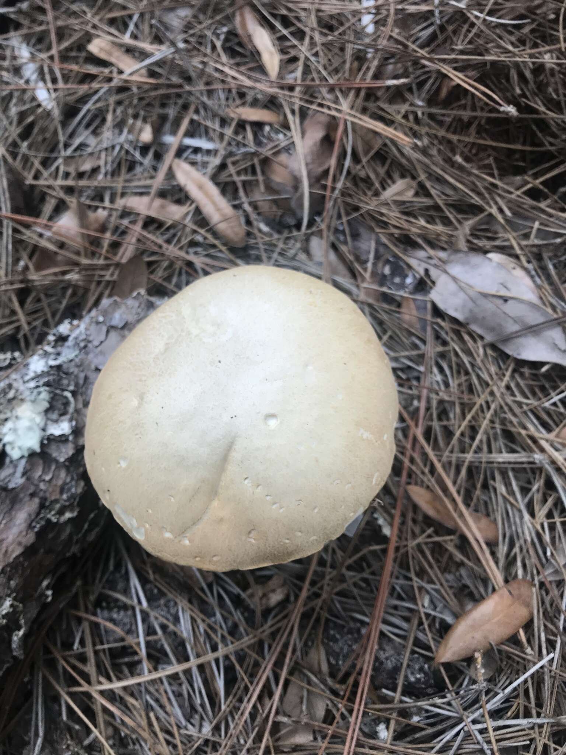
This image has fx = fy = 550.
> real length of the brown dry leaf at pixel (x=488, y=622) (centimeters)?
5.2 centimetres.
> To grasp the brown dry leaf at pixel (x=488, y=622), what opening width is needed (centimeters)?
2.0 centimetres.
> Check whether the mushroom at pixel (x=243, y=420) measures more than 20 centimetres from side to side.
No.
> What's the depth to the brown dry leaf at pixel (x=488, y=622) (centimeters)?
23.6 centimetres.
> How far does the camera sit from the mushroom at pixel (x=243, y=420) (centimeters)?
19.8 centimetres.
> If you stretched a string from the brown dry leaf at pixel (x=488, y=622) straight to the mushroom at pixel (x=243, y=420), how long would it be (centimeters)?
14.1 centimetres.
